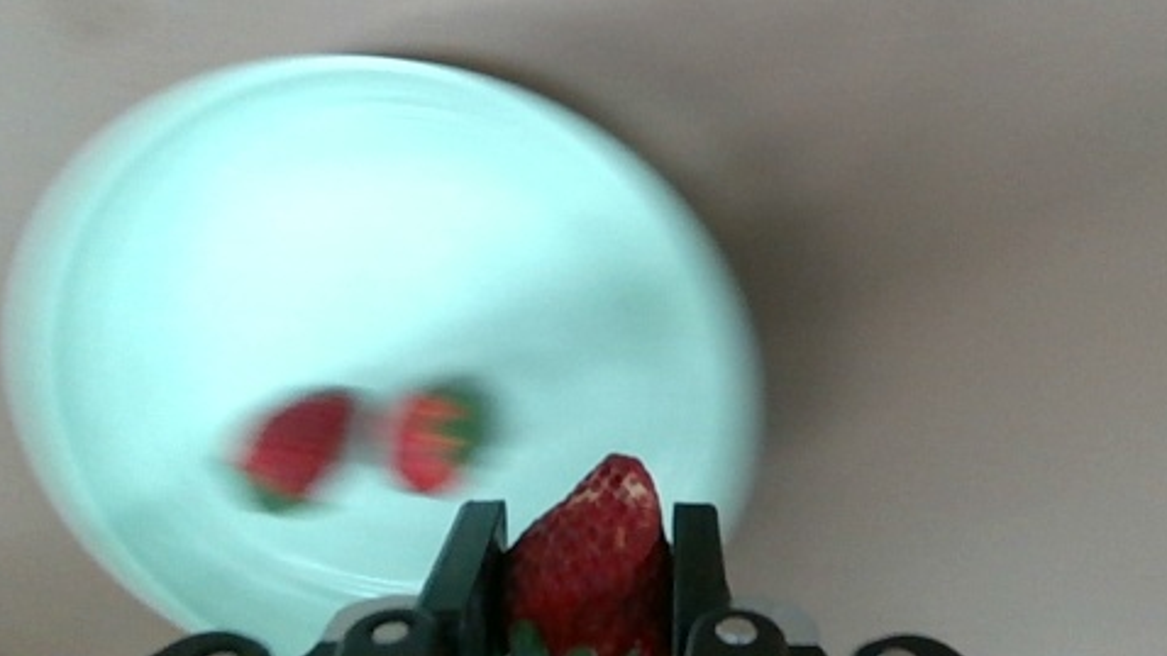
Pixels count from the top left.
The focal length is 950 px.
Query: Quick check: width of the red strawberry at [291, 447]? Answer in cm. Digits only.
Result: 2.3
Query: Length of the red strawberry at [291, 447] (longest side)? Answer in cm. Digits only.
Result: 3.6
Query: How far away from the viewer does the red strawberry at [291, 447] sit? Answer in cm. Digits only.
Result: 26.2
